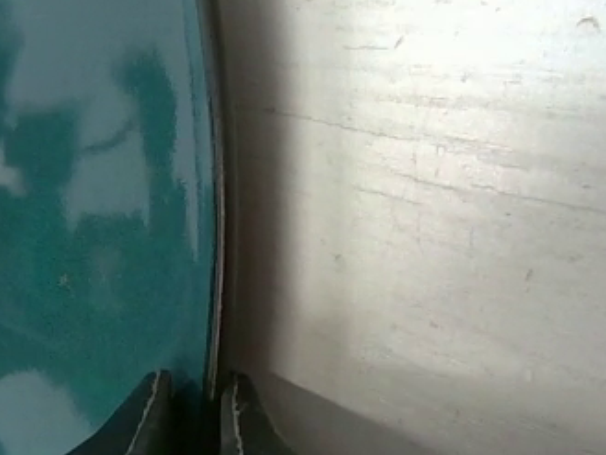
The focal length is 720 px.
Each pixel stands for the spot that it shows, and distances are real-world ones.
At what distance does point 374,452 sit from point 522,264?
4.2 cm

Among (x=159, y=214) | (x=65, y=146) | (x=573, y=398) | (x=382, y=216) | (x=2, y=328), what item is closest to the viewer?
(x=573, y=398)

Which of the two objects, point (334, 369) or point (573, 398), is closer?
point (573, 398)

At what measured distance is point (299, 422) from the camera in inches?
5.40

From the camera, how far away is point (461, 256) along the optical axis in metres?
0.116

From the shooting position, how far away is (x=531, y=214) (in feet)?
0.355

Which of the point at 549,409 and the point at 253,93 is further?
the point at 253,93

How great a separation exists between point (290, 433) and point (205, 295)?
0.032m

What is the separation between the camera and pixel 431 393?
0.117m

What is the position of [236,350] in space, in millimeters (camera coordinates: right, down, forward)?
(-14, 26, 152)

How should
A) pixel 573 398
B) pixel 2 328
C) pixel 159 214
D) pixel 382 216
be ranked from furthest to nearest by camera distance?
pixel 2 328, pixel 159 214, pixel 382 216, pixel 573 398

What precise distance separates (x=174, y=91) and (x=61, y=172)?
53 mm

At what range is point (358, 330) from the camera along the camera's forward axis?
129mm

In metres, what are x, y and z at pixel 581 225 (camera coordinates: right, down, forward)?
(0.038, 0.000, 0.103)

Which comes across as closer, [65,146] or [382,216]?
[382,216]

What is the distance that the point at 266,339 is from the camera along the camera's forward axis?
0.146m

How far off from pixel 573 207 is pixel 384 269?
0.112 ft

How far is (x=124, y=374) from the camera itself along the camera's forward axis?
0.159m

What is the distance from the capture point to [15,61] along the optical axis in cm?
20.3

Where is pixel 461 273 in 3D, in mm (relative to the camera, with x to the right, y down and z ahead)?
(25, 7, 116)

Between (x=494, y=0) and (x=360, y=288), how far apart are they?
50mm

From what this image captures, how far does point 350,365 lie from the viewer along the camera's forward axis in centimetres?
12.9
